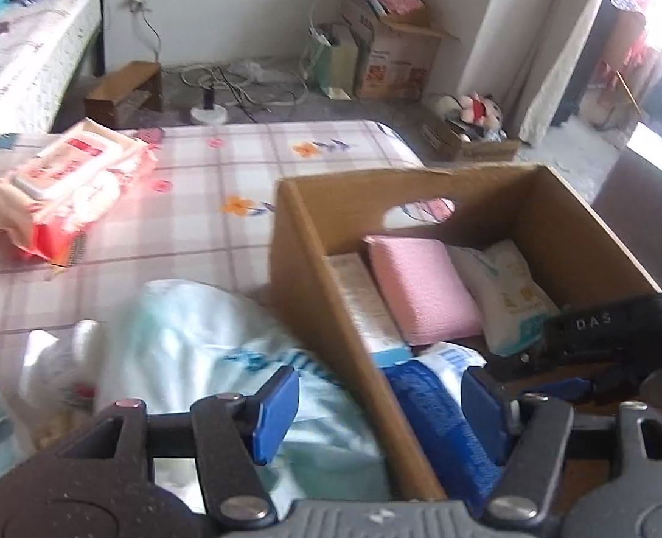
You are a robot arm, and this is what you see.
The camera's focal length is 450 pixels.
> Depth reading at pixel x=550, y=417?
about 8cm
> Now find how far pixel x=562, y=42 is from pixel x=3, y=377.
about 174cm
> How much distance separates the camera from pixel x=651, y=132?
about 115cm
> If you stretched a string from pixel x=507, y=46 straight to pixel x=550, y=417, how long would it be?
about 170cm
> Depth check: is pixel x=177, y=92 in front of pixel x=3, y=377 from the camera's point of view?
nope
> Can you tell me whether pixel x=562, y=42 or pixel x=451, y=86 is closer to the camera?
pixel x=562, y=42
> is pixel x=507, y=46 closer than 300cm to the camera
yep
